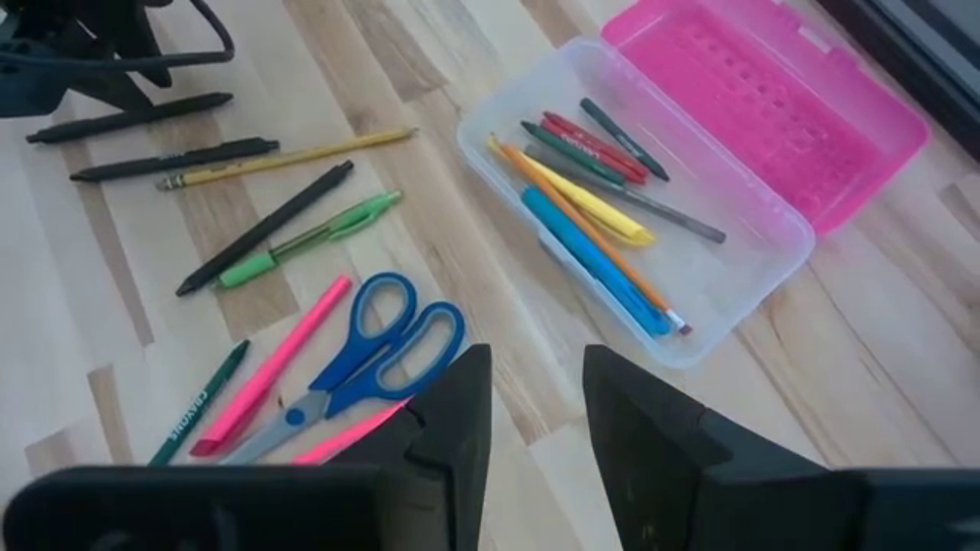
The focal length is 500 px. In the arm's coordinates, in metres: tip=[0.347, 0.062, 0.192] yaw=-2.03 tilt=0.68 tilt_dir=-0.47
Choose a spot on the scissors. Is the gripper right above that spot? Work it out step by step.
Scissors: at (360, 355)
Going straight down, the gripper lands at: (503, 414)
Error right in the picture ~ -0.089 m
Error up in the picture ~ 0.034 m
Picture right, in the arm's axes = (cos(yaw), sin(yaw)) = (cos(-2.03), sin(-2.03)) = (-0.443, -0.896)
Picture up, in the arm's axes = (-sin(yaw), cos(yaw)) = (0.896, -0.443)
Move = error right * picture right + error up * picture up = -0.089 * (-0.443, -0.896) + 0.034 * (0.896, -0.443) = (0.070, 0.065) m
New position = tip + move = (0.347, 0.062) + (0.070, 0.065) = (0.417, 0.127) m
Distance to move = sqrt(0.070**2 + 0.065**2) = 0.096 m
Lined up (within 0.02 m)? 0.096 >= 0.02, so no
